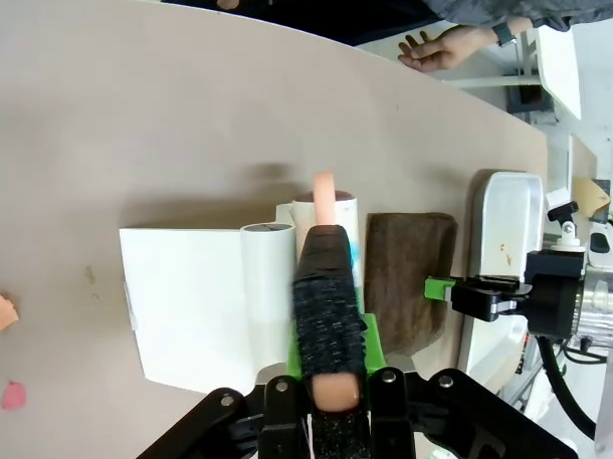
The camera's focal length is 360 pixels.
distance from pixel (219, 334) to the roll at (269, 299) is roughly 48 millimetres
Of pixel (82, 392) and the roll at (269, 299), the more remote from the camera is pixel (82, 392).
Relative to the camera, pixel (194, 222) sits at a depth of 230 millimetres.
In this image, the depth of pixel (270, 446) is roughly 79 millimetres.
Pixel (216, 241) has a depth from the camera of 180 millimetres.
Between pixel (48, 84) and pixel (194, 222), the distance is 129 millimetres.
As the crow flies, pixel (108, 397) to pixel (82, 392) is 18 millimetres.
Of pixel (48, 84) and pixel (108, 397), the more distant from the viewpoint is pixel (108, 397).
